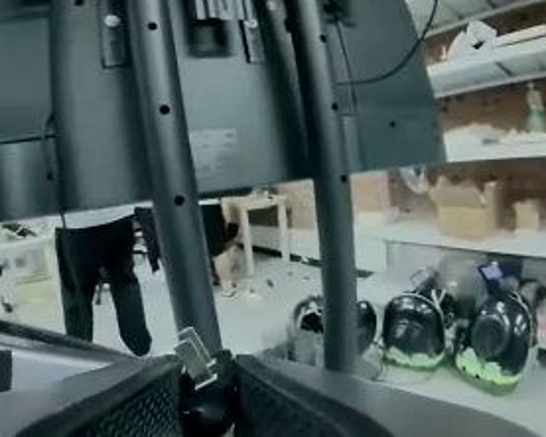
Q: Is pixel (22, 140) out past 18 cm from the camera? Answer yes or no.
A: yes
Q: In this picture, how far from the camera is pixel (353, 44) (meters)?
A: about 0.536 m
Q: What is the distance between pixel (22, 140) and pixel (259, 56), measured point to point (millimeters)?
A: about 350 mm
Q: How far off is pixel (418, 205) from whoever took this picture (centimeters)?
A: about 221.7 cm
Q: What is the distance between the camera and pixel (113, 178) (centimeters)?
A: about 33.2 cm
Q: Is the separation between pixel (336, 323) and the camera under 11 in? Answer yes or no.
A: no
